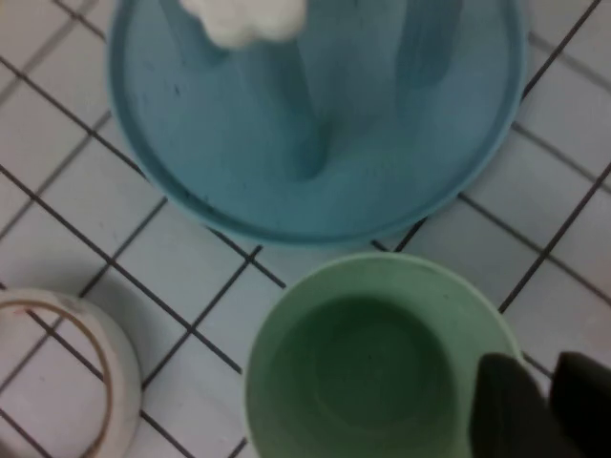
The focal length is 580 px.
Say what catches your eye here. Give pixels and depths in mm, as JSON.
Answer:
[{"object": "cup stand", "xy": [383, 181], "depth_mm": 259}]

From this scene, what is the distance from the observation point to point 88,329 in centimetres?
24.6

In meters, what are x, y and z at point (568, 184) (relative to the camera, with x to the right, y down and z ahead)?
(0.121, -0.023, 0.260)

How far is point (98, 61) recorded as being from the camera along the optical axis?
286 millimetres

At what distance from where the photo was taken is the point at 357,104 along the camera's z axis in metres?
0.270

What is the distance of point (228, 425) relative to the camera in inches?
9.67

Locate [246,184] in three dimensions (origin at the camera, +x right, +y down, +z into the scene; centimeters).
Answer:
(-2.3, -2.3, 26.2)

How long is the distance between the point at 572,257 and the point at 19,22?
28.7cm

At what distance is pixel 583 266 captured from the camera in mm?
252

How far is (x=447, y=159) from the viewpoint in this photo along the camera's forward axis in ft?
0.852

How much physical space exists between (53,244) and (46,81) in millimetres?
83

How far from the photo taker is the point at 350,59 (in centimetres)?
27.6

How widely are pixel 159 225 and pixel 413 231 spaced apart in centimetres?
11.5

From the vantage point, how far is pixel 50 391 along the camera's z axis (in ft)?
0.827

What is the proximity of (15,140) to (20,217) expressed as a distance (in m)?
0.038
